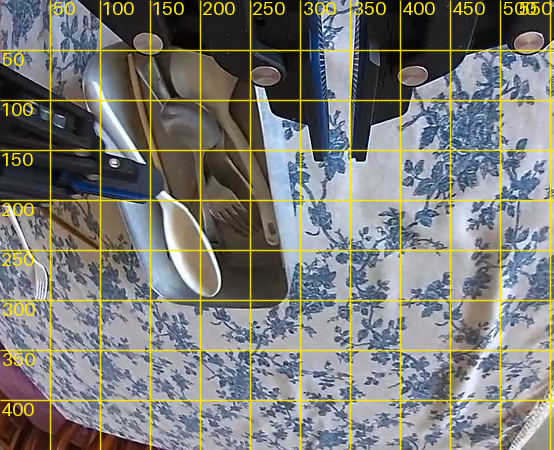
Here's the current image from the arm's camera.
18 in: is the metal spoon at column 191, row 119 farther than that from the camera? no
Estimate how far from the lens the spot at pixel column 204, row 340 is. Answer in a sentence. The spot at pixel column 204, row 340 lies at roughly 16.3 in from the camera.
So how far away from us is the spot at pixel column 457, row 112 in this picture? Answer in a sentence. The camera sees the spot at pixel column 457, row 112 at a depth of 9.0 in.
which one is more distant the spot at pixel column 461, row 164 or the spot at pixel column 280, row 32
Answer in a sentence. Between the spot at pixel column 461, row 164 and the spot at pixel column 280, row 32, the object deeper in the scene is the spot at pixel column 461, row 164.
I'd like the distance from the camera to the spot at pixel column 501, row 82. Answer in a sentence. The spot at pixel column 501, row 82 appears at a camera distance of 8.1 in.
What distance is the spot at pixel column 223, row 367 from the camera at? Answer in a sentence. From the viewpoint of this photo, the spot at pixel column 223, row 367 is 17.2 in away.
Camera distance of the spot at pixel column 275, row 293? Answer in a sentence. The depth at the spot at pixel column 275, row 293 is 11.4 in.
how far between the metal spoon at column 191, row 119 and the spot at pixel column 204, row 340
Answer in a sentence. As the crow flies, the metal spoon at column 191, row 119 to the spot at pixel column 204, row 340 is 10.6 in.
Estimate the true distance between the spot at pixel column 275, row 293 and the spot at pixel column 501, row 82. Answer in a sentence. The distance of the spot at pixel column 275, row 293 from the spot at pixel column 501, row 82 is about 8.9 in.
